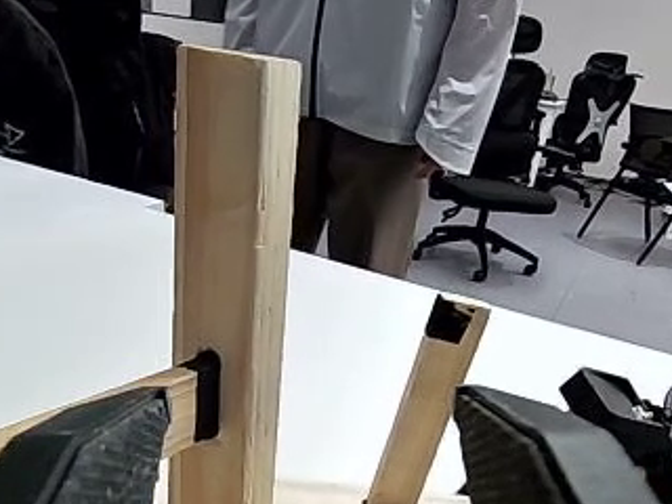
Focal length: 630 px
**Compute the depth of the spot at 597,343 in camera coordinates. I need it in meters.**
About 0.65 m from the camera.

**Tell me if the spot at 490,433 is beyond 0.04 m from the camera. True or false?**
true

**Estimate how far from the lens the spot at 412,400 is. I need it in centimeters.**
Roughly 30 cm.

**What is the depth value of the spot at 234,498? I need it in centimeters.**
20 cm from the camera.

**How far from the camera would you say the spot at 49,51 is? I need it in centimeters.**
Its depth is about 120 cm.

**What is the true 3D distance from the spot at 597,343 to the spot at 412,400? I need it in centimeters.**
approx 41 cm

